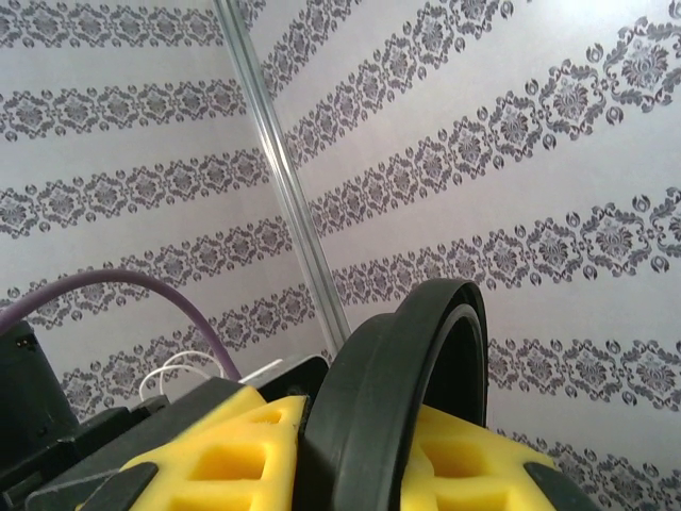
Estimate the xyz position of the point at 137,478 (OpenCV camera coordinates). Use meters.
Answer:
(-0.029, 0.032, 0.060)

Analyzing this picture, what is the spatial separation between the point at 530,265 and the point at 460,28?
10.65 inches

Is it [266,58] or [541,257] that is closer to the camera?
[541,257]

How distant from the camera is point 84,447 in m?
0.133

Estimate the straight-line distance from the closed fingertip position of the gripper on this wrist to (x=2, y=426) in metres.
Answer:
0.160

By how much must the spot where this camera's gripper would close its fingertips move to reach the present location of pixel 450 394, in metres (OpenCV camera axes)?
(0.032, 0.005, 0.031)

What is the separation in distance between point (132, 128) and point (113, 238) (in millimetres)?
189

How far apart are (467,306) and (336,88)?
23.76 inches

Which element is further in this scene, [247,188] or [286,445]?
[247,188]

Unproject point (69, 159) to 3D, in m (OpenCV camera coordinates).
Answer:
(-0.413, -0.154, 0.631)

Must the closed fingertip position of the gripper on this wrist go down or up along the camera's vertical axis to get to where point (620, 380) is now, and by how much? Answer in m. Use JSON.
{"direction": "down", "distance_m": 0.087}

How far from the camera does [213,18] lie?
2.577 ft

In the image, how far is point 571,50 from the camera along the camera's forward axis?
37.2 cm

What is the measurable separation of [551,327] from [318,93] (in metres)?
0.486

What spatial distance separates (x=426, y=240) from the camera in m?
0.581

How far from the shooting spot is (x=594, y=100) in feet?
1.211

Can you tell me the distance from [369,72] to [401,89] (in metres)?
0.065

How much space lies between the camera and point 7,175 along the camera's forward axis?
589 mm

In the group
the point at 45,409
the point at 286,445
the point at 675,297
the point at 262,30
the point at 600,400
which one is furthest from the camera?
the point at 262,30

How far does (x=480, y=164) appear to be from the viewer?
48.0 cm

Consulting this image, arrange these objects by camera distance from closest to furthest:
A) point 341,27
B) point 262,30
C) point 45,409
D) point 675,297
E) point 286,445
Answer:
point 286,445 → point 45,409 → point 675,297 → point 341,27 → point 262,30

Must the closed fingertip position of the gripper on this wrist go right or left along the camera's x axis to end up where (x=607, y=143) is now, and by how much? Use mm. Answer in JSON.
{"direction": "right", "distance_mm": 237}

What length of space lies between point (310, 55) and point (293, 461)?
2.290 ft

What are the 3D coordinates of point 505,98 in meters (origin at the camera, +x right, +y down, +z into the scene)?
(0.172, -0.168, 0.433)

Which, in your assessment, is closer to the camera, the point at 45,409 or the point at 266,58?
the point at 45,409

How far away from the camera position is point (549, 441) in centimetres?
51.0

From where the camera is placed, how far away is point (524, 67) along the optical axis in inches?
16.12
